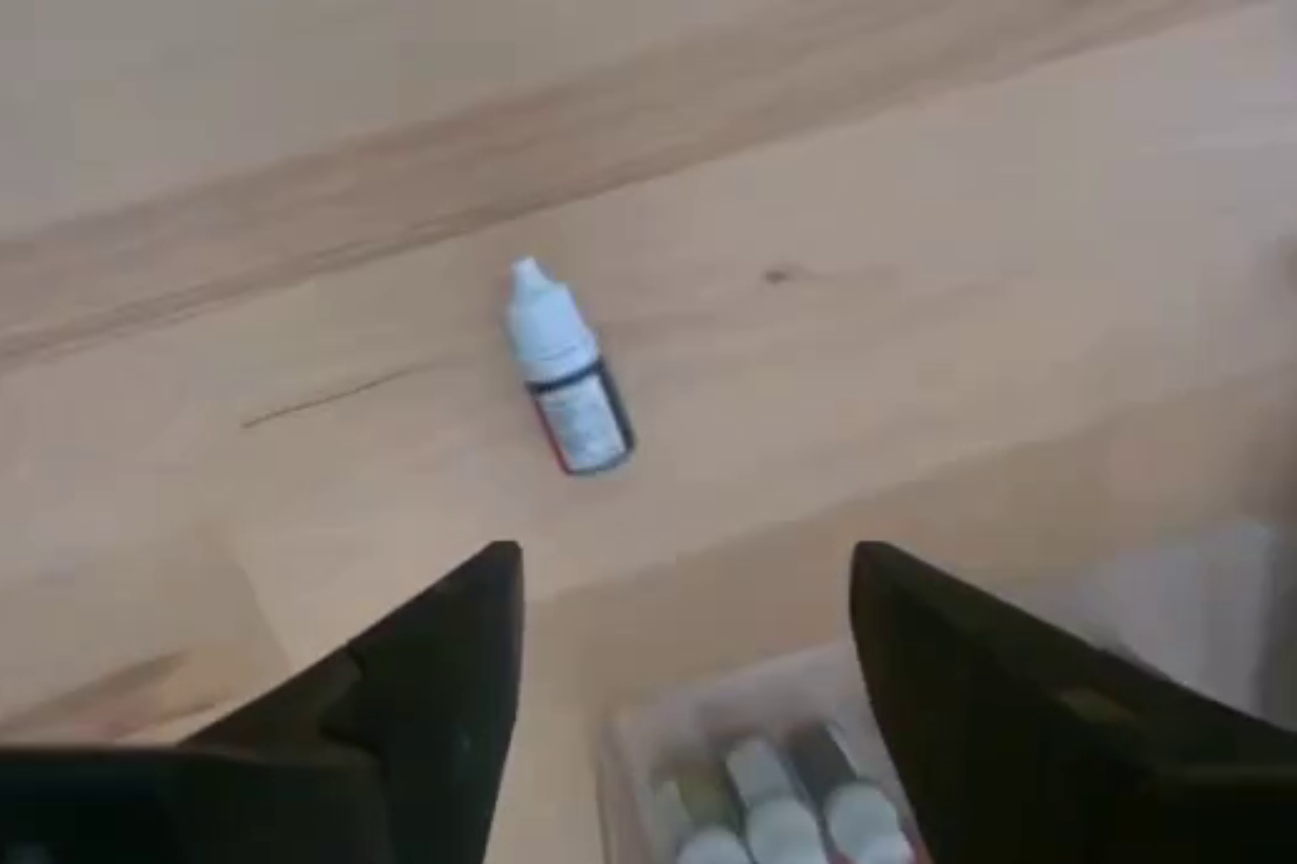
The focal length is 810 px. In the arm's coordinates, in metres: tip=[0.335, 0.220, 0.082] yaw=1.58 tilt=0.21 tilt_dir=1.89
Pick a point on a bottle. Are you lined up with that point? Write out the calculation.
Bottle: at (572, 386)
Spot straight below the gripper: (576, 440)
Offset right in the picture: about -0.001 m
Offset up in the picture: about 0.012 m
Picture right, in the arm's axes = (cos(yaw), sin(yaw)) = (cos(1.58), sin(1.58)) = (-0.009, 1.000)
Picture up, in the arm's axes = (-sin(yaw), cos(yaw)) = (-1.000, -0.009)
Move = offset right * picture right + offset up * picture up = -0.001 * (-0.009, 1.000) + 0.012 * (-1.000, -0.009) = (-0.012, -0.001) m
Target = tip + move = (0.335, 0.220) + (-0.012, -0.001) = (0.323, 0.219) m
Length of the move = sqrt((-0.012)^2 + (-0.001)^2) = 0.012 m
Lined up (within 0.02 m)? 0.012 < 0.02, so yes
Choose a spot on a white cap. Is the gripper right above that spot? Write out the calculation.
White cap: at (554, 339)
Spot straight below the gripper: (576, 440)
Offset right in the picture: about -0.005 m
Offset up in the picture: about 0.022 m
Picture right, in the arm's axes = (cos(yaw), sin(yaw)) = (cos(1.58), sin(1.58)) = (-0.009, 1.000)
Picture up, in the arm's axes = (-sin(yaw), cos(yaw)) = (-1.000, -0.009)
Move = offset right * picture right + offset up * picture up = -0.005 * (-0.009, 1.000) + 0.022 * (-1.000, -0.009) = (-0.022, -0.005) m
Target = tip + move = (0.335, 0.220) + (-0.022, -0.005) = (0.313, 0.215) m
Length of the move = sqrt((-0.022)^2 + (-0.005)^2) = 0.023 m
Lined up (within 0.02 m)? 0.023 >= 0.02, so no
